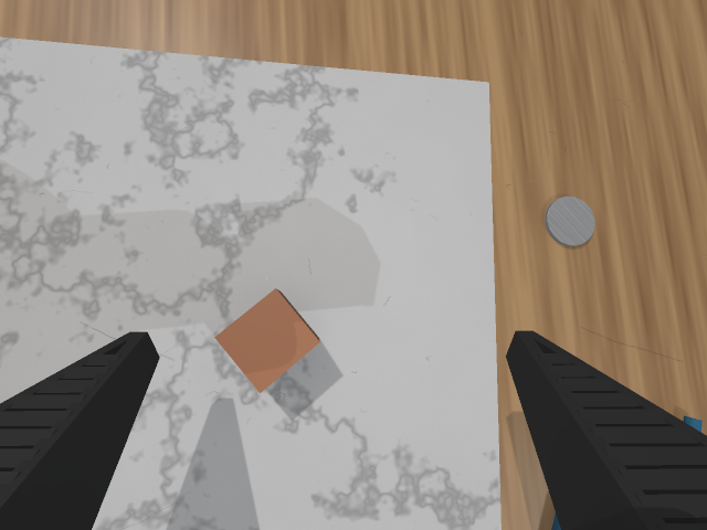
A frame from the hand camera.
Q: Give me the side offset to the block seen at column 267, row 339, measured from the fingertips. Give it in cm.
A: Left: 2.2 centimeters.
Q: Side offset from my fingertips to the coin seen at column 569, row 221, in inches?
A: Right: 3.9 inches.
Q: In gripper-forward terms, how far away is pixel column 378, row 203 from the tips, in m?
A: 0.065 meters.
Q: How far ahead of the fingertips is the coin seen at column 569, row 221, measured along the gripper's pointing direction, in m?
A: 0.066 meters.
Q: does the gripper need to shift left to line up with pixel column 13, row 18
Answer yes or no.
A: Yes.
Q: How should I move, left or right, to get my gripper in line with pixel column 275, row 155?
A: Left.
